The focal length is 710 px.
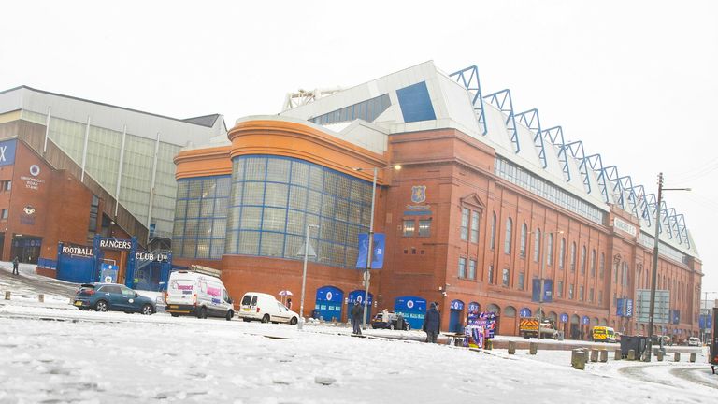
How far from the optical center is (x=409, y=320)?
60875 millimetres

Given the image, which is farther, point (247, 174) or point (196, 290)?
point (247, 174)

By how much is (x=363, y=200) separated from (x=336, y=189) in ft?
12.1

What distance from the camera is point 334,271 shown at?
196 feet

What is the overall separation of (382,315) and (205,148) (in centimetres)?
2681

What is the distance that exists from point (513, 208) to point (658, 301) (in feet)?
63.7

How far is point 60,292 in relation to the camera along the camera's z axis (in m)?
51.8

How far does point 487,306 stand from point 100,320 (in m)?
48.8

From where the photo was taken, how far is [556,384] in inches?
553

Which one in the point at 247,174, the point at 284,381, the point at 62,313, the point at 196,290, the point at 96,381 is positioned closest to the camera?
the point at 96,381

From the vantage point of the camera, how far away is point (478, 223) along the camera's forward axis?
66188mm

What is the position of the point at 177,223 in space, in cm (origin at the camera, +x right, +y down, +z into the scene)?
(-1795, 217, 7031)

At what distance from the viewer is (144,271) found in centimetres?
6738

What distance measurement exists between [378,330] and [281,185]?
16.5 m

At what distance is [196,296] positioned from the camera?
1489 inches

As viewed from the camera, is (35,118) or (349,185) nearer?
(349,185)

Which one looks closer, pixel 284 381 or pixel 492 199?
pixel 284 381

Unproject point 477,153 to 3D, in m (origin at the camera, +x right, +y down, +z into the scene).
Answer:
(10.87, -4.43, 65.50)

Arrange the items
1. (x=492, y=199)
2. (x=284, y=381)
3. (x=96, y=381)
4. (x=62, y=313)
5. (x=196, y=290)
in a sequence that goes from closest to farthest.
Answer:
(x=96, y=381) < (x=284, y=381) < (x=62, y=313) < (x=196, y=290) < (x=492, y=199)

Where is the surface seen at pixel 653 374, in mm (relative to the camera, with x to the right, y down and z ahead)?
(11159, 6525, 26953)

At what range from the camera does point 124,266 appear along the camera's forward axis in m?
67.7

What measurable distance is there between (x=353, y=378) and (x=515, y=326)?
6401 cm

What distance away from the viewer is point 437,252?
61031 mm
